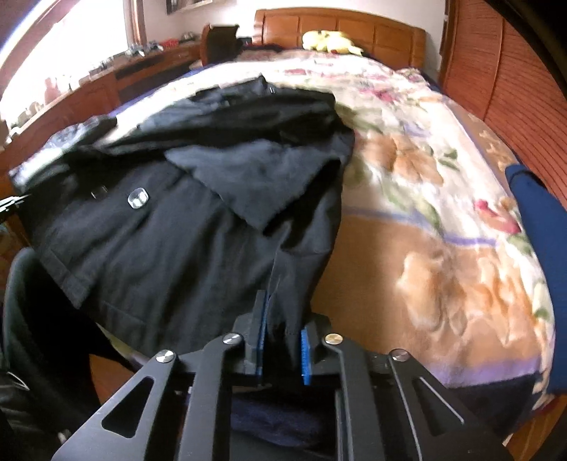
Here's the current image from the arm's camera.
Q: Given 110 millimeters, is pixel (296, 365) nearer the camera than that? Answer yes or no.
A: yes
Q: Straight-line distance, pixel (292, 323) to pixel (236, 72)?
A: 101.8 centimeters
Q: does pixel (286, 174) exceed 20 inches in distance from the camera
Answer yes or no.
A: no
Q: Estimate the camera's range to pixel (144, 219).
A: 16.4 centimeters
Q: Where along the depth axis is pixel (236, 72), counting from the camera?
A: 73.1 centimeters
